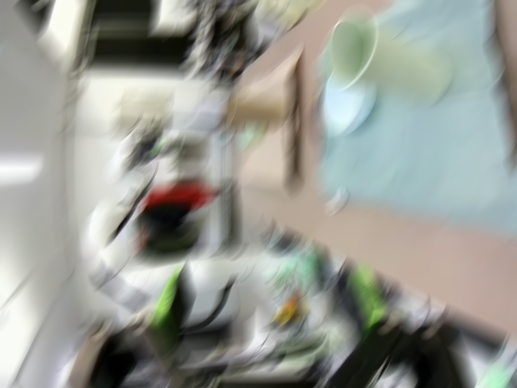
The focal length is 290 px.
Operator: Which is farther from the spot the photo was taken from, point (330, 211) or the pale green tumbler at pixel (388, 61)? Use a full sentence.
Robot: Between the pale green tumbler at pixel (388, 61) and point (330, 211), the one that lies farther from the camera is point (330, 211).
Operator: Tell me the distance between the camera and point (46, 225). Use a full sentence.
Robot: In this image, the depth of point (46, 225) is roughly 2.70 meters.
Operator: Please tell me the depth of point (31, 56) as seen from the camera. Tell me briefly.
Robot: The z-distance from the camera to point (31, 56) is 1.92 meters.
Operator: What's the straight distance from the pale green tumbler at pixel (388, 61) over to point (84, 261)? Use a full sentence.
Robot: distance from the pale green tumbler at pixel (388, 61) to point (84, 261) is roughly 4.44 meters
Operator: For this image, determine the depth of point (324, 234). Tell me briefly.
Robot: From the lens, point (324, 234) is about 0.64 meters away.
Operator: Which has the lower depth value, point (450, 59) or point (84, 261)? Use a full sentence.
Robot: Of point (450, 59) and point (84, 261), the one in front from the camera's view is point (450, 59).
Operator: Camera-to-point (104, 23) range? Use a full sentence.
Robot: From where the picture was taken, point (104, 23) is about 3.33 meters away.
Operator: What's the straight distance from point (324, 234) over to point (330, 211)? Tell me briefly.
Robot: Straight-line distance, point (324, 234) to point (330, 211): 0.06 meters.
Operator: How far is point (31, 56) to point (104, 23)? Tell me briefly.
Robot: The distance from point (31, 56) to point (104, 23) is 1.90 meters.
